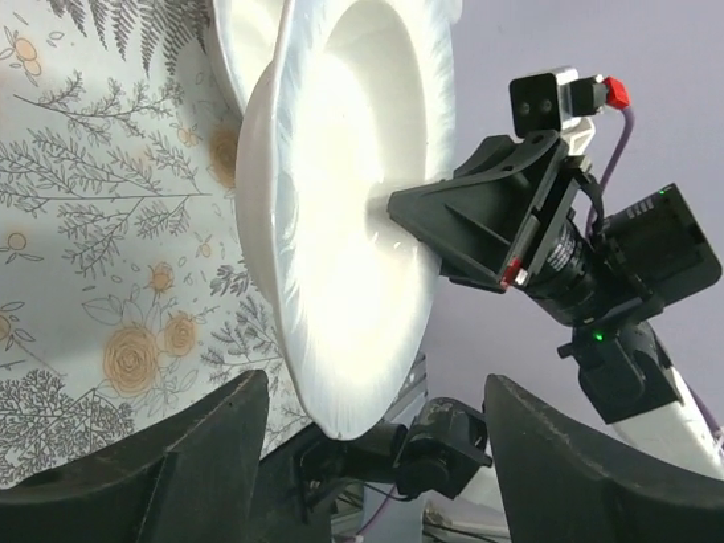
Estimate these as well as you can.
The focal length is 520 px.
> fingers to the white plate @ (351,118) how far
~5.7 inches.
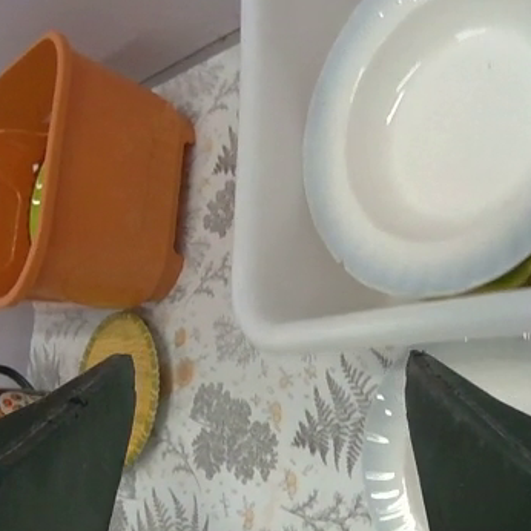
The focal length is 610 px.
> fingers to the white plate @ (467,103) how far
~10.3 inches.
